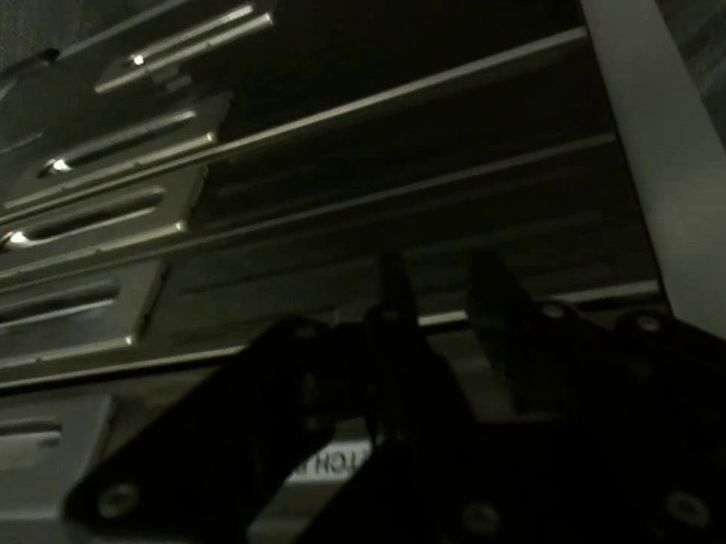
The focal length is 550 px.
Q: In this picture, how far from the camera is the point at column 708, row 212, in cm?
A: 18.7 centimeters from the camera.
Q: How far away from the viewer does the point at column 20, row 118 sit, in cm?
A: Estimated at 59.8 centimeters.
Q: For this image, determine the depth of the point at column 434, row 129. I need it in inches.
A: Estimated at 10.8 inches.
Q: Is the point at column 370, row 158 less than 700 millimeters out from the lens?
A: Yes.
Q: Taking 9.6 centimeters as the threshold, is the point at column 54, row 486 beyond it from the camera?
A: Yes.
